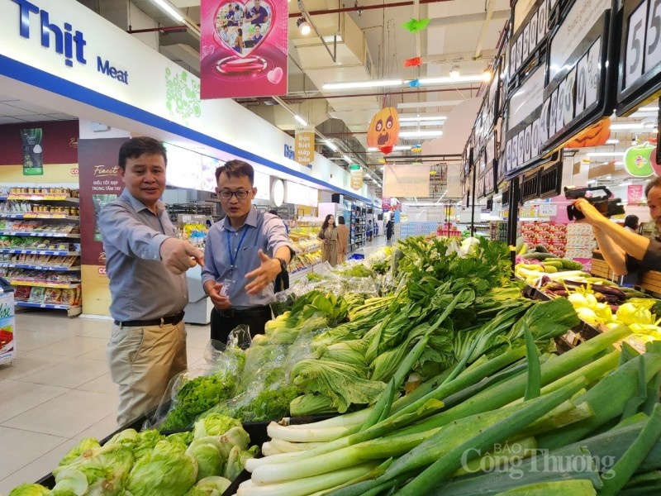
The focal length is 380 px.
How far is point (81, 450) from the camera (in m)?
0.990
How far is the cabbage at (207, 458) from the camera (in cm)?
98.4
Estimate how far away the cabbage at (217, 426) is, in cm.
109.4
